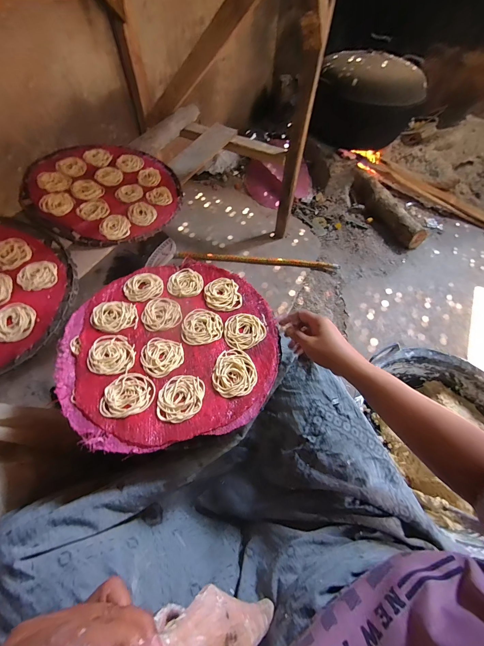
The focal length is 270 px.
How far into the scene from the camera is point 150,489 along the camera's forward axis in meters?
0.373

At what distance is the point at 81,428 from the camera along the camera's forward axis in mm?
363

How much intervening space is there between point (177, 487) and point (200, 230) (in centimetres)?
104.9

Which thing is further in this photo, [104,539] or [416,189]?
[416,189]

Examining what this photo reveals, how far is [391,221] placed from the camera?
3.954 feet

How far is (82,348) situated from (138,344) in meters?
0.087

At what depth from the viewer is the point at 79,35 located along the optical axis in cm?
79.9

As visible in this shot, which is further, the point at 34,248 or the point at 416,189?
the point at 416,189

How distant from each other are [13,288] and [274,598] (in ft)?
2.256

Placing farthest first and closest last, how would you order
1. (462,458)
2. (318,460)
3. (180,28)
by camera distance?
(180,28) → (318,460) → (462,458)

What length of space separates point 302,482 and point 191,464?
0.589ft

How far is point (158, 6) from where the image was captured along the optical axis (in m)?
0.956

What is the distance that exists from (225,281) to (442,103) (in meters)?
1.786

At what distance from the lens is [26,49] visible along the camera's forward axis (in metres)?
0.723

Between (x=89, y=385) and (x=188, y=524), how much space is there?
0.884ft

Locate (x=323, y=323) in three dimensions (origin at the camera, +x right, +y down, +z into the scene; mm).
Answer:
(124, 0, 416)

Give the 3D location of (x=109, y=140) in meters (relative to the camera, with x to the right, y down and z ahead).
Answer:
(-0.494, -0.680, 1.015)

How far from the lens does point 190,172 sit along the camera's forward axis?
826 mm

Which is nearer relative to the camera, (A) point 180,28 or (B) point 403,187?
(A) point 180,28

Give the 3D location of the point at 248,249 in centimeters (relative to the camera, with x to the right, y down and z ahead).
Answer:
(2.6, -30.8, 113.9)

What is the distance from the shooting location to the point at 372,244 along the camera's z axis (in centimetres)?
120.9

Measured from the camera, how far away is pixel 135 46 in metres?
0.912

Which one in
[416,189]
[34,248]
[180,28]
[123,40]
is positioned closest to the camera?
[34,248]
